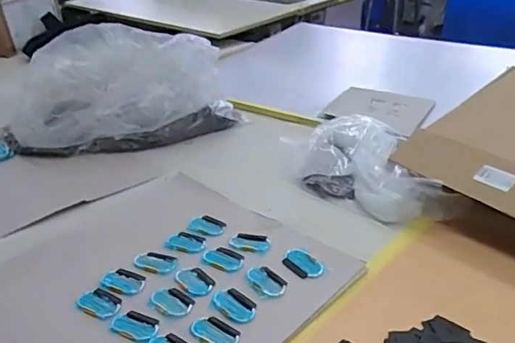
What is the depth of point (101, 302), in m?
0.63
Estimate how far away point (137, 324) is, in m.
0.60
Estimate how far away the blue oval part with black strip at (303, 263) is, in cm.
69.3
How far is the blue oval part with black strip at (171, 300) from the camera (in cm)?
63.3
